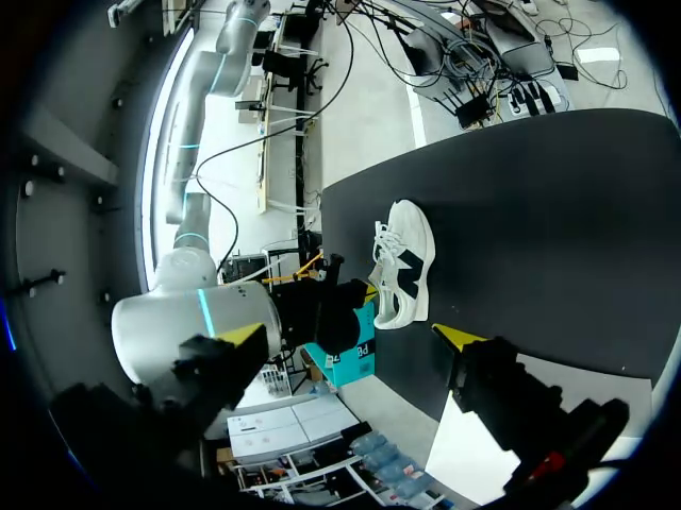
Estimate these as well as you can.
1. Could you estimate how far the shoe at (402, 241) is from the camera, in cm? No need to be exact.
roughly 45 centimetres
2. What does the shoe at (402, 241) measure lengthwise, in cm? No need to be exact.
roughly 28 centimetres
